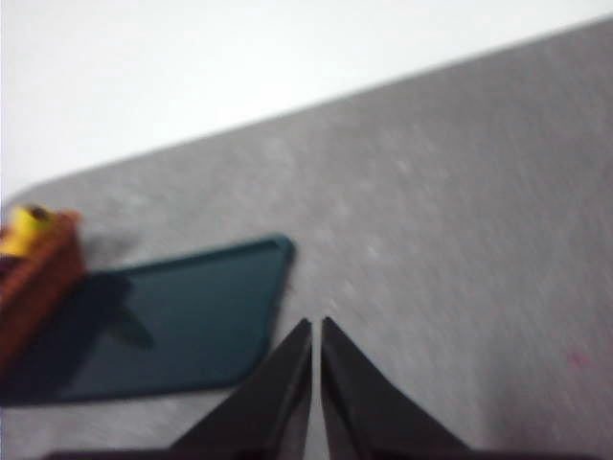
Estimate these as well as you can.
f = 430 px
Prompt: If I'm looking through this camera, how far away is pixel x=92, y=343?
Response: The depth is 0.385 m.

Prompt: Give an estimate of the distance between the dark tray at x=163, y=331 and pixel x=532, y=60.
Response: About 0.548 m.

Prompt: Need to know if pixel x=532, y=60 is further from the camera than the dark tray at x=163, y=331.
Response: Yes.

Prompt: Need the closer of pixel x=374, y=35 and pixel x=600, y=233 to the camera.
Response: The closer one is pixel x=600, y=233.

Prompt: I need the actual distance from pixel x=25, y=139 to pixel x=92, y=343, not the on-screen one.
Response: It's about 0.653 m.

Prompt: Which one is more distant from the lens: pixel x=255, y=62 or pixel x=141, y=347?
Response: Farther: pixel x=255, y=62

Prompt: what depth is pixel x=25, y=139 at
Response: Depth: 0.848 m.

